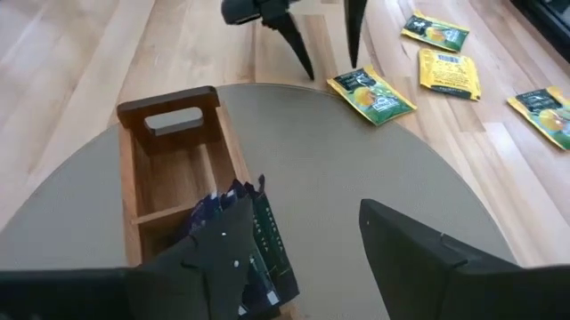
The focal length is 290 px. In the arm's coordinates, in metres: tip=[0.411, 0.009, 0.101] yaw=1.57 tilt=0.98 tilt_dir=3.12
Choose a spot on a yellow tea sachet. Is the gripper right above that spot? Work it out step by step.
Yellow tea sachet: at (448, 71)
Going straight down, the gripper lands at: (292, 281)
Error right in the image ≈ 0.183 m
Error up in the image ≈ 0.227 m
Image right, in the arm's axes = (cos(yaw), sin(yaw)) = (cos(1.57), sin(1.57)) = (0.001, 1.000)
Image up, in the arm's axes = (-sin(yaw), cos(yaw)) = (-1.000, 0.001)
Move = error right · image right + error up · image up = 0.183 · (0.001, 1.000) + 0.227 · (-1.000, 0.001) = (-0.227, 0.183) m
Target = tip + move = (0.411, 0.009) + (-0.227, 0.183) = (0.184, 0.192) m
Distance to move = √((-0.227)² + 0.183²) = 0.292 m
Lined up (within 0.02 m)? 0.292 ≥ 0.02, so no
